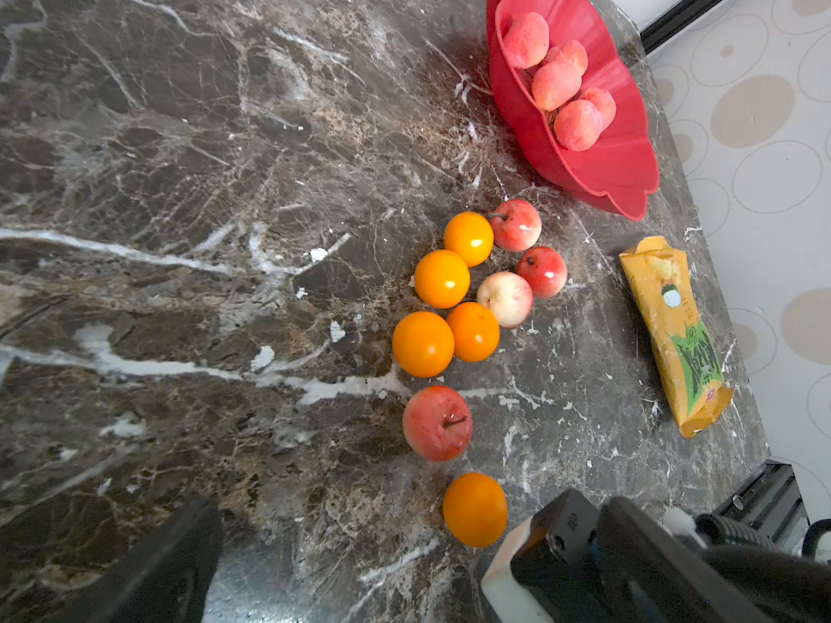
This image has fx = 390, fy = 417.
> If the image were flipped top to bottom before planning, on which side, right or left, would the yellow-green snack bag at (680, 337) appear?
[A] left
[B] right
[B] right
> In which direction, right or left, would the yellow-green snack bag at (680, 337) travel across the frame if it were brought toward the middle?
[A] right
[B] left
[B] left
